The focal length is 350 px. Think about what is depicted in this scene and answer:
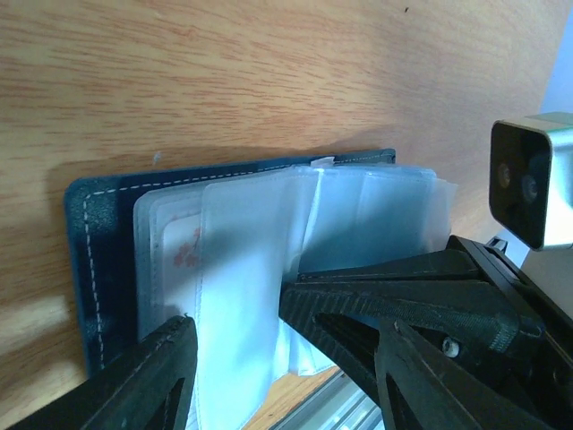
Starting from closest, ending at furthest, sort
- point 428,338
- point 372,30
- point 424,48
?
point 428,338
point 372,30
point 424,48

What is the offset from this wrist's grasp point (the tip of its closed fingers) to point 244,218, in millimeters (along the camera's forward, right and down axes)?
(13, -13, -32)

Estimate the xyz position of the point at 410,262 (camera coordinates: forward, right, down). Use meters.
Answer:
(0.146, 0.053, 0.021)

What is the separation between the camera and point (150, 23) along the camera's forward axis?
0.08 meters

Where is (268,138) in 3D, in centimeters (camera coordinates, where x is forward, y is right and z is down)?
(12.3, -0.5, -2.6)

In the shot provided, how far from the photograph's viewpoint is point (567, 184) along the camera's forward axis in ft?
0.35

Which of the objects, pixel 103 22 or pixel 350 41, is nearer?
pixel 103 22

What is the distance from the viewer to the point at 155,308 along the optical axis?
0.298 feet

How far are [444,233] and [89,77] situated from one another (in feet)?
0.50

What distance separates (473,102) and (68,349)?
309 millimetres

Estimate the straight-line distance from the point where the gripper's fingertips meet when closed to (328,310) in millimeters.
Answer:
40

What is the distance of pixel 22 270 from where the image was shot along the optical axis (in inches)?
3.04

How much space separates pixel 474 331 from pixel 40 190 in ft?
0.43

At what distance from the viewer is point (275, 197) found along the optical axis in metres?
0.12

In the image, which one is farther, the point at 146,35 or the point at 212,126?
the point at 212,126

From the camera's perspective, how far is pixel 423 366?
2.68 inches

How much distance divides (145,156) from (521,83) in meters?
0.45

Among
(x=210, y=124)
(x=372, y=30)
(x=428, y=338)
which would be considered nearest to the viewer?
(x=210, y=124)

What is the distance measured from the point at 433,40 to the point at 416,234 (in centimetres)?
11.7

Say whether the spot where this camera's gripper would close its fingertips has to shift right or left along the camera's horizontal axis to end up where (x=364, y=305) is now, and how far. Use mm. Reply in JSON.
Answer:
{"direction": "right", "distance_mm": 29}

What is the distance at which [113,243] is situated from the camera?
0.285 feet

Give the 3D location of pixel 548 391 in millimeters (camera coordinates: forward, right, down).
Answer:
(110, 84, 57)

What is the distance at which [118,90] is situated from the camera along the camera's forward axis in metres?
0.08

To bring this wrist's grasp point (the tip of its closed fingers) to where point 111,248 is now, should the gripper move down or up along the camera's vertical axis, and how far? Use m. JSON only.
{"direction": "up", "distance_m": 0.025}

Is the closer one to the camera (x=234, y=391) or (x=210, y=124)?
(x=210, y=124)

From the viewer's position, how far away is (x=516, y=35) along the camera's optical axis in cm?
32.2
